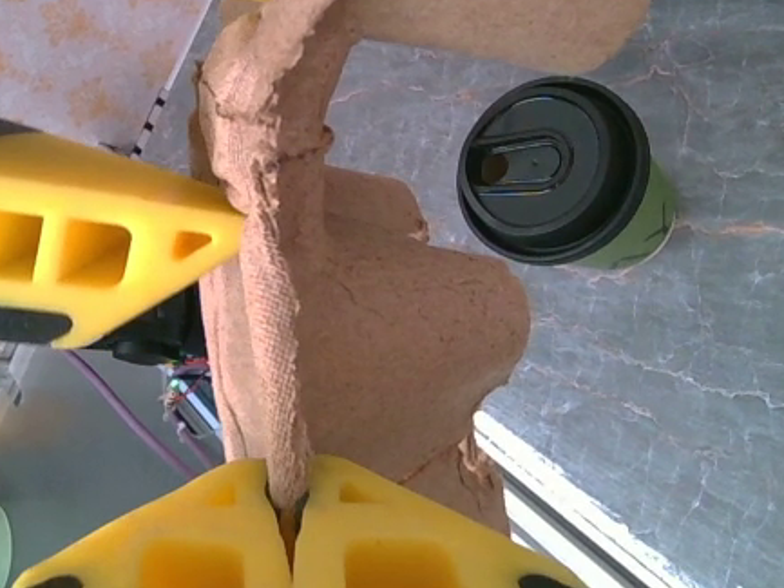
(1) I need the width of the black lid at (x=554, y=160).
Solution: 8.7 centimetres
